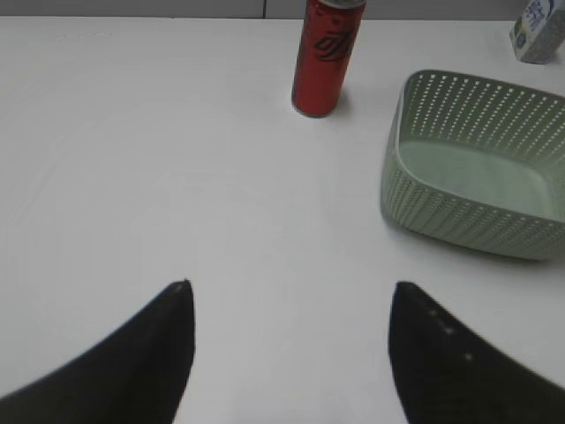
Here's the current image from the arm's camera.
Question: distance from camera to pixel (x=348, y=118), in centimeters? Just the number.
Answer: 48.1

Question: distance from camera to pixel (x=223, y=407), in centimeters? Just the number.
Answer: 30.8

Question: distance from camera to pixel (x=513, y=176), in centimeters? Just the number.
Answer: 45.4

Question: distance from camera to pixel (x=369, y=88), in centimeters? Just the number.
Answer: 50.9

